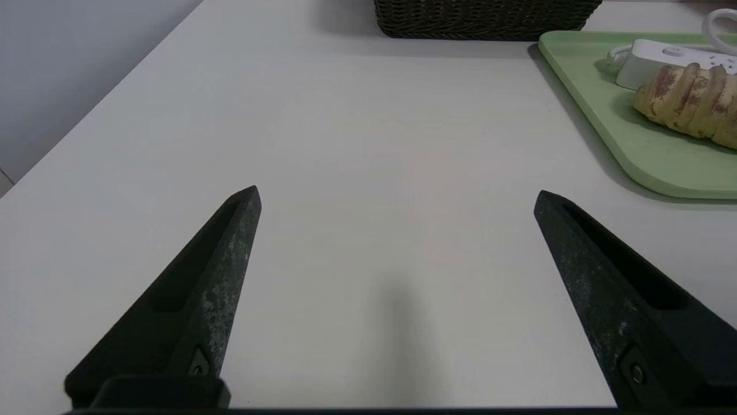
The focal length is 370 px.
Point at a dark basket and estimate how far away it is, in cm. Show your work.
Pixel: (433, 19)
Endpoints: (378, 20), (586, 20)
Apparent size = 586 - 378 = 208 px
True size: about 23.1 cm
Distance from the camera = focal length * true size / apparent size = 370 * 23.1 / 208 = 41.1 cm
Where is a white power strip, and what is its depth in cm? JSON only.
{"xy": [651, 55], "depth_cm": 32.9}
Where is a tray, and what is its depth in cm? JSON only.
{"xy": [682, 166], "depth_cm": 26.6}
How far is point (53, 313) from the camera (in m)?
0.183
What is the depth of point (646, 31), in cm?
44.7
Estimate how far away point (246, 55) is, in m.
0.392
